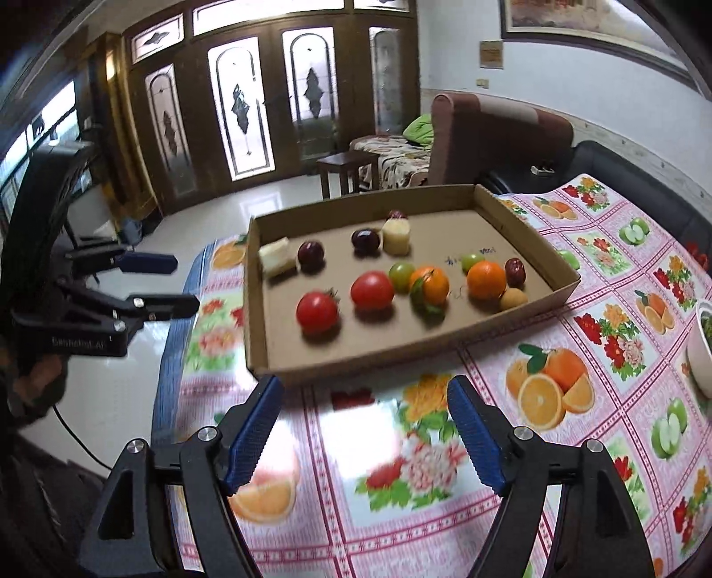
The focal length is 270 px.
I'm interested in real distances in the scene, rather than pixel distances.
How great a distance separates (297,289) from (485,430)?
21.3cm

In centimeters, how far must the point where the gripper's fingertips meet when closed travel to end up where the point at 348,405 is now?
6.0

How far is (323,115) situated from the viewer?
246.0 centimetres

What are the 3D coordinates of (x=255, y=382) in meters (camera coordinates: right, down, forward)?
(-0.081, 0.058, 0.189)

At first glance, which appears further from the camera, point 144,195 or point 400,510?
point 144,195

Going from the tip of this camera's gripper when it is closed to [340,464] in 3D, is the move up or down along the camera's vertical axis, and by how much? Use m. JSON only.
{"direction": "down", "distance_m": 0.062}

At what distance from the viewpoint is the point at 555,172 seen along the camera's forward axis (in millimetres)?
1185

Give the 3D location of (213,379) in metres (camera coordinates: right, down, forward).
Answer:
(-0.117, 0.058, 0.187)

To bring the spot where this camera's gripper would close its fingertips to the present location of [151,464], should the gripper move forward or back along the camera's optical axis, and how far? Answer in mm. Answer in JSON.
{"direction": "back", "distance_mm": 75}

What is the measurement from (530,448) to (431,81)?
11.742 feet

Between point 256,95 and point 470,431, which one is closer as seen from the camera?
point 470,431

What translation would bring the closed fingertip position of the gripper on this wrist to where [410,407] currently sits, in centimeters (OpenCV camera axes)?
(3.1, 3.3, 4.7)

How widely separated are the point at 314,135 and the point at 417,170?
1.736 m

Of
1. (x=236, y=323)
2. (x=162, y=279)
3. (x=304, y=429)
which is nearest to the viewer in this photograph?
(x=304, y=429)

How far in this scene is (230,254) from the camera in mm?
306

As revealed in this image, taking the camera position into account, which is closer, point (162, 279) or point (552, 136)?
point (552, 136)

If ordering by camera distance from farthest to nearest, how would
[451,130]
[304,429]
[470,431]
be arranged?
[451,130], [304,429], [470,431]

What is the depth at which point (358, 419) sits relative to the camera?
0.564 feet

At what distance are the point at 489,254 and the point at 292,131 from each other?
9.912 ft

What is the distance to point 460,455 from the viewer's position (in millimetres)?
150

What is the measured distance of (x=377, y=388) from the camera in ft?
0.618

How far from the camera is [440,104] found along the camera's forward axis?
3.337ft

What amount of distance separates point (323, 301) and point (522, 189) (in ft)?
4.348

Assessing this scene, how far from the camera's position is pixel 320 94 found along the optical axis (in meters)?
2.271

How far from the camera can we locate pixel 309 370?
0.163 metres

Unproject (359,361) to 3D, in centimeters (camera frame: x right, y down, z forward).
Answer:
(-0.2, 3.5, 17.3)

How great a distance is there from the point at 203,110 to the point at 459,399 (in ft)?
10.667
